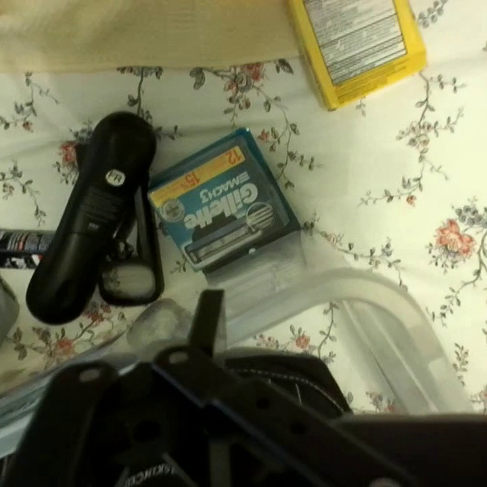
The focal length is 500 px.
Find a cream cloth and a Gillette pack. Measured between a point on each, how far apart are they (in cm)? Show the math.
Cream cloth: pixel (70, 34), depth ≈ 38.8 cm
Gillette pack: pixel (218, 203), depth ≈ 41.3 cm
Difference across the image ≈ 17.3 cm
Depth difference = 41.3 − 38.8 = 2.5 cm
Total distance = √(difference across the image² + depth difference²) = √(17.3² + 2.5²) = 17.5 cm
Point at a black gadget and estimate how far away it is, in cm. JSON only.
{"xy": [93, 214], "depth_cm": 41.0}
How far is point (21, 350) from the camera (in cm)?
49.9
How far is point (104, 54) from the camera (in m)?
0.408
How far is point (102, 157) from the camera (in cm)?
39.7
